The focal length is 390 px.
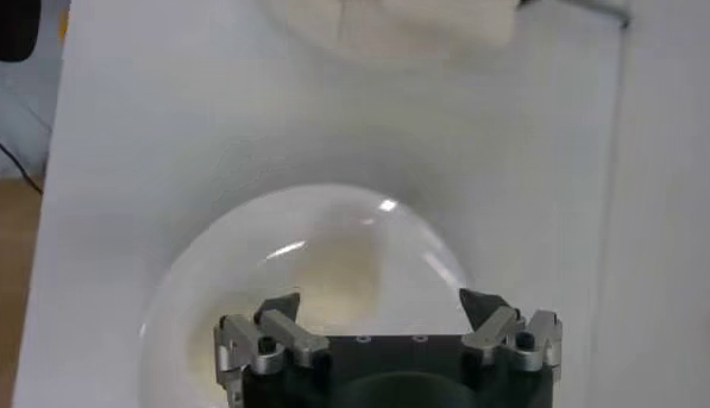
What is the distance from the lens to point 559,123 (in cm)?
46.4

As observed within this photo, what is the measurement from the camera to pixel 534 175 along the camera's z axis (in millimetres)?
453

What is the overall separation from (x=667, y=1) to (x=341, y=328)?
0.591 m

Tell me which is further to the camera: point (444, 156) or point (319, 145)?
point (444, 156)

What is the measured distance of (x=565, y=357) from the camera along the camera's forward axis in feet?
1.523

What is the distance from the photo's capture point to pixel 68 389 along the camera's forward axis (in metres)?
0.323

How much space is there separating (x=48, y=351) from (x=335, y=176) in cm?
28.2

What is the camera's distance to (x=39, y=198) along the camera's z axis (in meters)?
0.929

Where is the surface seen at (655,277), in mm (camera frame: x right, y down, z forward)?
(398, 97, 502)

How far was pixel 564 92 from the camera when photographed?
1.527 feet

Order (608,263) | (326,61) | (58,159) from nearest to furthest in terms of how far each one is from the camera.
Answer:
(58,159), (326,61), (608,263)

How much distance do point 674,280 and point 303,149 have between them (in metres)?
0.522

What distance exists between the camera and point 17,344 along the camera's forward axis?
930 mm

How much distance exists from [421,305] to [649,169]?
365 millimetres

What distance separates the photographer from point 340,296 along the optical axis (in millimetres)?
382

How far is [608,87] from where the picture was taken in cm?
48.4

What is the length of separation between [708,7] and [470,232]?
1.579 ft

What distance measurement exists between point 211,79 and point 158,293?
192mm

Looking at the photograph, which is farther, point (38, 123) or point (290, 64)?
point (38, 123)

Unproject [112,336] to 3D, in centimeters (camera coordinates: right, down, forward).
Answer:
(-20.5, 11.2, 33.2)

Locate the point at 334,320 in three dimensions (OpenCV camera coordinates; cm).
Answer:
(-1.9, 11.3, 38.0)

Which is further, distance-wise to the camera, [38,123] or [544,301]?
[38,123]

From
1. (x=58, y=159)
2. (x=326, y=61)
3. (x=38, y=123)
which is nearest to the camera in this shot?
(x=58, y=159)
